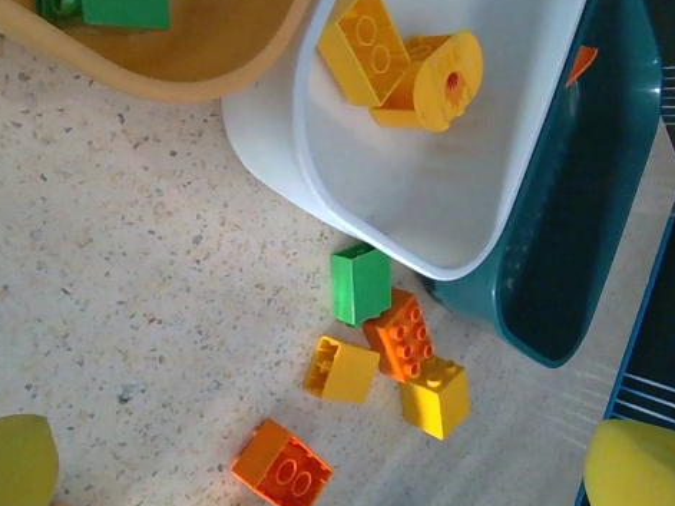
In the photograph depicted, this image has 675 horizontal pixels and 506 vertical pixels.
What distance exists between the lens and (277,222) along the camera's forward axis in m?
0.271

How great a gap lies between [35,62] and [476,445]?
42.8 cm

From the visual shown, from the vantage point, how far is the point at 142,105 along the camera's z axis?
21.2 cm

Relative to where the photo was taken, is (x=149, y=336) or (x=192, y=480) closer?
(x=149, y=336)

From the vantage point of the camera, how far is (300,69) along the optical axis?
17.8 cm

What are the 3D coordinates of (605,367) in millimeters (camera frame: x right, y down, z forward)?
(318, 136, 678)

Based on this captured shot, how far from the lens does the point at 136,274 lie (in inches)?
8.81

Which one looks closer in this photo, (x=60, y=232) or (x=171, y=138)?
(x=60, y=232)

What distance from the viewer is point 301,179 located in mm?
195

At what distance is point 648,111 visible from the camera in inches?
17.03

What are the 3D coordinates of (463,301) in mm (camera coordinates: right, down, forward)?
(73, 28, 330)

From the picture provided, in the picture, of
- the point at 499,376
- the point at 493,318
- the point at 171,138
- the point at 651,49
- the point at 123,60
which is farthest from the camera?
the point at 499,376

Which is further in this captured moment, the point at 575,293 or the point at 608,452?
the point at 575,293

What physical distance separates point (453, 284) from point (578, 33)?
0.511ft

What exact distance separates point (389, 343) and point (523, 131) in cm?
13.8

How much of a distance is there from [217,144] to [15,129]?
0.081 meters

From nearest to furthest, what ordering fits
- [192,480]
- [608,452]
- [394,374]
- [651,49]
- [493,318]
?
[608,452] → [192,480] → [493,318] → [394,374] → [651,49]

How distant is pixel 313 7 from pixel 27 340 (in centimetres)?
15.5

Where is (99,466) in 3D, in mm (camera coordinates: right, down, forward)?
(-99, 89, 229)

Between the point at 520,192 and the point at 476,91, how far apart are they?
61mm

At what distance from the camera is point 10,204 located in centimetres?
18.5

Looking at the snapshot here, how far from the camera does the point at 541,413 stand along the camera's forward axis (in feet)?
1.838

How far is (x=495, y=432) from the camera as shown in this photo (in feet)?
1.619
